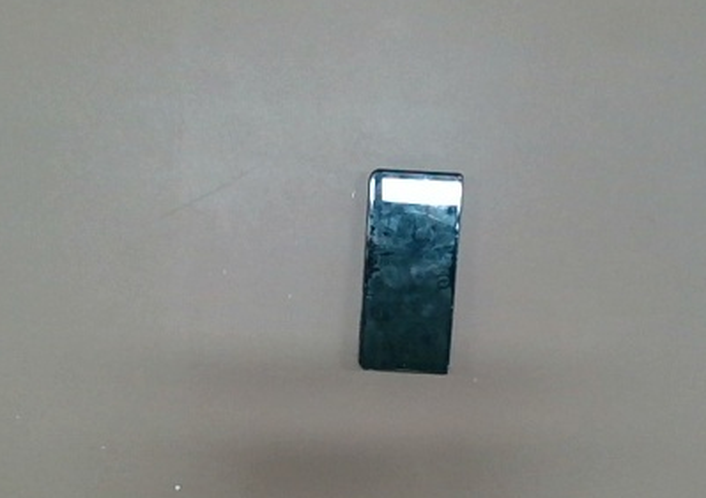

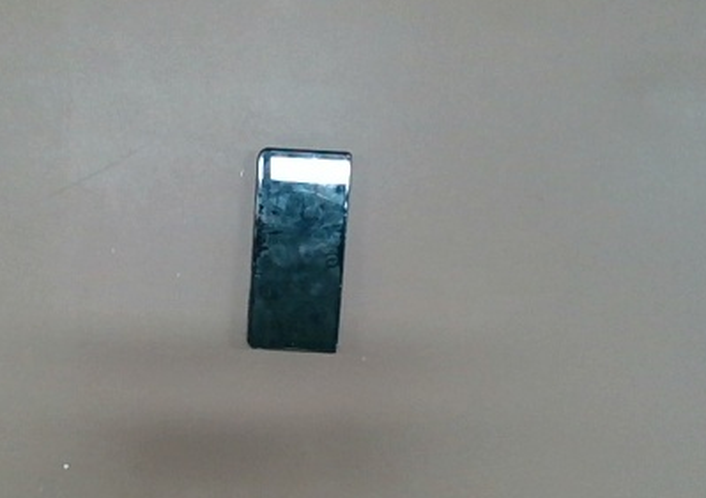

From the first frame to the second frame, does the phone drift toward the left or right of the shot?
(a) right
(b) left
b
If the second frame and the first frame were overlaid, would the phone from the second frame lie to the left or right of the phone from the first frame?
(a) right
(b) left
b
